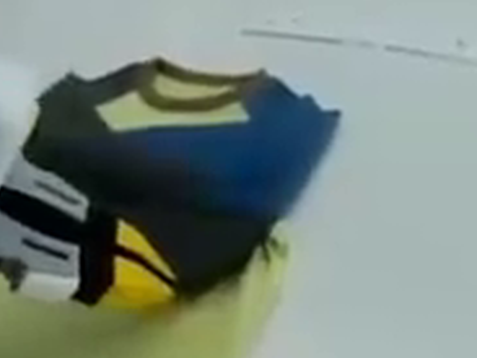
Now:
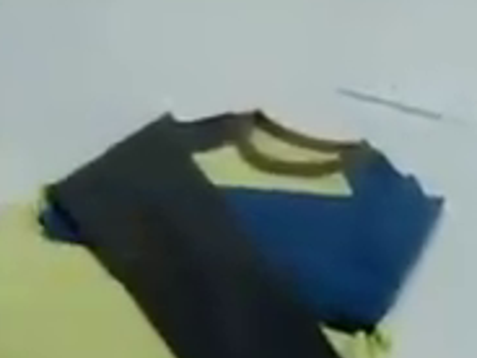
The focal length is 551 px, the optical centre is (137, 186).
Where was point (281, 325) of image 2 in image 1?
[178, 245]
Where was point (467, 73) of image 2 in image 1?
[372, 0]
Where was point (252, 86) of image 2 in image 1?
[159, 40]
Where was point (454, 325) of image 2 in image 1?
[355, 226]
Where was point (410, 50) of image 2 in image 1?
out of view
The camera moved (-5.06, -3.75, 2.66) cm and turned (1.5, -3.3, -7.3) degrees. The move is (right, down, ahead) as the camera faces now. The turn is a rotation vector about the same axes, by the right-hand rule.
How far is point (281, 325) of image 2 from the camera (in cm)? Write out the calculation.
Match in image 1: (178, 245)
Lens distortion: too large to triangulate
Estimated depth ~ 34.7 cm
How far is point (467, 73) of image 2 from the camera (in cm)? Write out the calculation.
Match in image 1: (372, 0)
Lens distortion: too large to triangulate
Estimated depth ~ 58.3 cm
